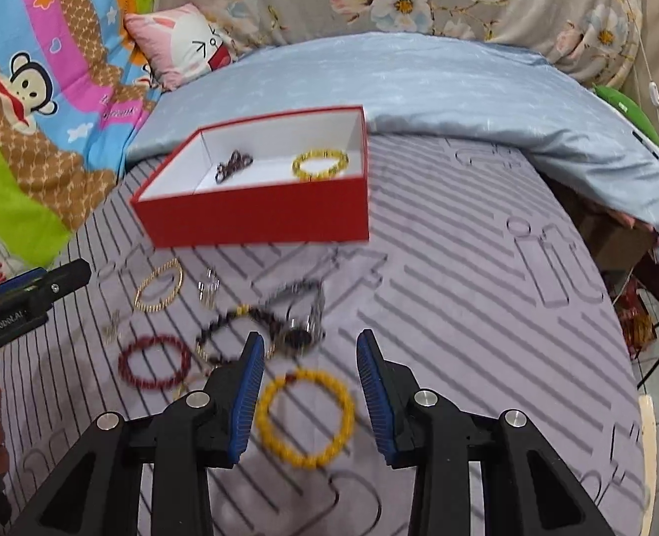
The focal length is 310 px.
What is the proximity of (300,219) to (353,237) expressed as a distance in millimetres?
48

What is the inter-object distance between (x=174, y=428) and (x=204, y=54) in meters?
1.145

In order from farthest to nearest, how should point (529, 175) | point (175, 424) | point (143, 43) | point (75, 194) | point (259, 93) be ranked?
point (143, 43) > point (259, 93) > point (75, 194) > point (529, 175) > point (175, 424)

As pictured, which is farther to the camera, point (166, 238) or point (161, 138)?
point (161, 138)

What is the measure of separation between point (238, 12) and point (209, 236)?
1.110 metres

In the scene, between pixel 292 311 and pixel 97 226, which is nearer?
pixel 292 311

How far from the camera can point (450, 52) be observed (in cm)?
74.6

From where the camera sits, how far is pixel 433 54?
722mm

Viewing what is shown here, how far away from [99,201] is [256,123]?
1.089ft

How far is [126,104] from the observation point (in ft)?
1.823

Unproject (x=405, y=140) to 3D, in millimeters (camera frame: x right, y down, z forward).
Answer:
(107, -176, 394)

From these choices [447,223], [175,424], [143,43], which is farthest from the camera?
[143,43]

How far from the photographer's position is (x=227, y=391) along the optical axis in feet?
0.270

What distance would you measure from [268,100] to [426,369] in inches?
20.43

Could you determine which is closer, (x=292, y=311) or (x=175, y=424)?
(x=175, y=424)

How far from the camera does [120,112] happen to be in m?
0.533

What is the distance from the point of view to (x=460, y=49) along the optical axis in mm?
771

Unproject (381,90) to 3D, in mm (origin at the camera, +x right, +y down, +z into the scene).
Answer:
(98, -315, 479)

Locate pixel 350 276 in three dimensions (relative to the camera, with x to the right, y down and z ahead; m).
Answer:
(0.016, 0.007, 0.245)

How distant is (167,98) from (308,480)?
934 mm

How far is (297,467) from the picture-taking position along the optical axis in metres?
0.152

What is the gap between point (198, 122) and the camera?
47.4 cm

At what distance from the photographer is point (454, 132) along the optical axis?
38.6 cm
